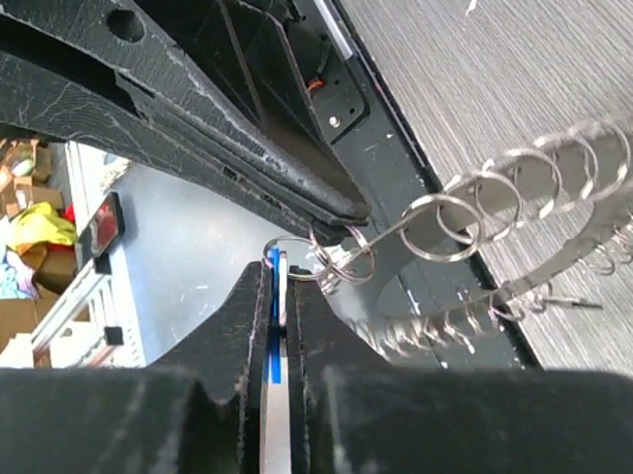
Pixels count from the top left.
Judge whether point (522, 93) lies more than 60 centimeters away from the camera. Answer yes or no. no
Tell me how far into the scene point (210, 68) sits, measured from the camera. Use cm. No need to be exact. 16 centimeters
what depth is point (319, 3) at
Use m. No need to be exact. 0.57 meters
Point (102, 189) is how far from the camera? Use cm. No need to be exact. 85 centimeters
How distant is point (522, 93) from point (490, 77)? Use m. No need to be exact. 0.03 meters
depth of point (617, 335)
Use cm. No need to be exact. 36 centimeters
